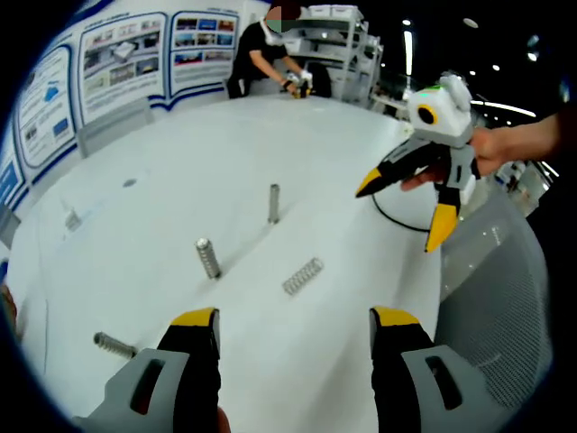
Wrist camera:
Between point 306,228 and point 179,320, the nearer to the camera turns out to be point 179,320.
The front-to-back separation from point 404,248 back to point 308,195 is 6.7 cm.
Comparing point 413,249 and point 165,248, the more distant object is point 413,249.
The 3D distance between point 370,149 and point 308,195 comes to 35.7 cm.
Relative to the camera, point 370,149 sits at a depth of 53.6 cm.
The segment joining point 413,249 and point 165,248 has a length of 35.6 cm.
The distance separating point 179,320 and point 404,248 is roughly 28.7 cm.
